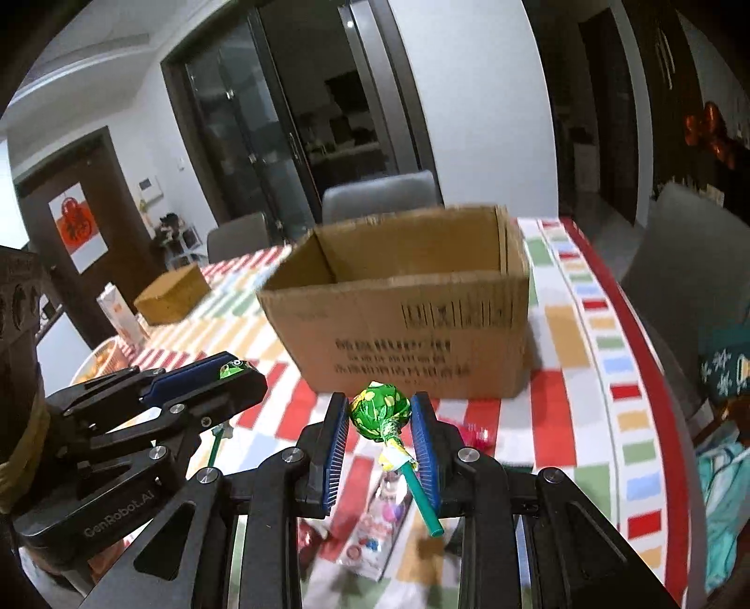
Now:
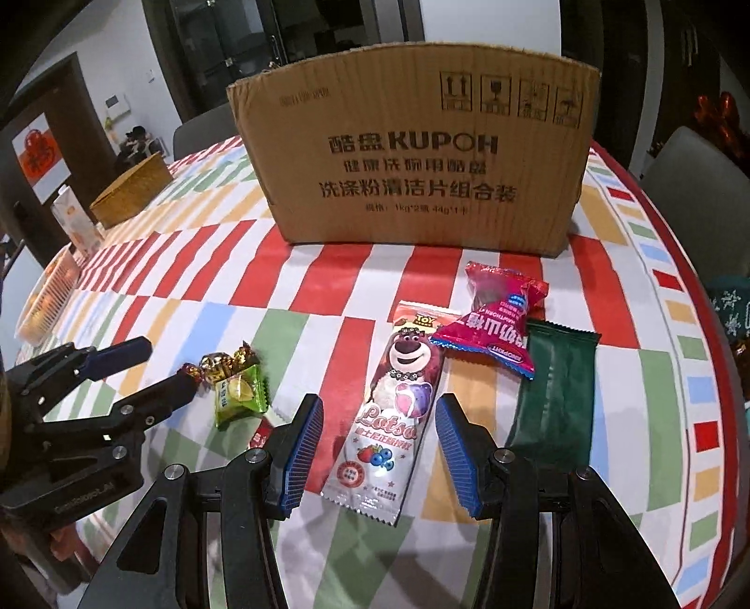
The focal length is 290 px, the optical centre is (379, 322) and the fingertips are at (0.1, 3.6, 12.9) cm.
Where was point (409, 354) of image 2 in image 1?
[393, 485]
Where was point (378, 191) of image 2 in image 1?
[374, 371]
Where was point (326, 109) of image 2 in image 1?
[328, 324]
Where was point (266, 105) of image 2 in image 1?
[286, 315]
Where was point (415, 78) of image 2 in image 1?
[385, 309]
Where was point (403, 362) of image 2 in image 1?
[389, 490]
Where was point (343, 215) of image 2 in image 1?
[351, 382]
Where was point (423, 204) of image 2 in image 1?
[406, 380]
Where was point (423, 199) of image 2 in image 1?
[405, 377]
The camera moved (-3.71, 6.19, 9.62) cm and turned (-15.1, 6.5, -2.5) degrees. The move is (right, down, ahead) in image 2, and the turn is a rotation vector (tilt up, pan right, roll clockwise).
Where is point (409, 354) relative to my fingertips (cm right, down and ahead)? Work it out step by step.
Match in image 1: (393, 485)
Lens distortion: large, but it has little effect on this depth
Without the rotation = (393, 485) rotated by (15.1, -6.5, 2.5) degrees = (355, 396)
Shift in x = 355 - 409 = -54 px
Pixels from centre = 355 - 379 = -24 px
Depth = (focal length × move right - pixels from centre × move ahead) / shift = (290 × (-3.71) - (-24) × 9.62) / (-54) = (-1075.9 - (-230.88)) / (-54) = -845.02 / (-54) = 15.6 cm
Right of the camera = (x - centre x) × depth / focal length = (409 - 379) × 15.6 / 290 = 1.6 cm
Down from the camera = (y - centre y) × depth / focal length = (354 - 322) × 15.6 / 290 = 1.7 cm
From the fingertips = (right, down, depth) - fingertips = (1.6, 1.7, 15.6) - (0.1, 3.6, 12.9) = (1.5, -1.9, 2.7) cm
Is that point where the fingertips would close? no
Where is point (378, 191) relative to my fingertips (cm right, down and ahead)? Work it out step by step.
Match in image 1: (374, 371)
Lens distortion: too large to triangulate
Estimated depth ≈ 18.2 cm
Right of the camera ≈ 0.0 cm
Down from the camera ≈ -8.9 cm
From the fingertips = (right, down, depth) - fingertips = (0.0, -8.9, 18.2) - (0.1, 3.6, 12.9) = (-0.1, -12.5, 5.3) cm
Is that point where the fingertips would close? no
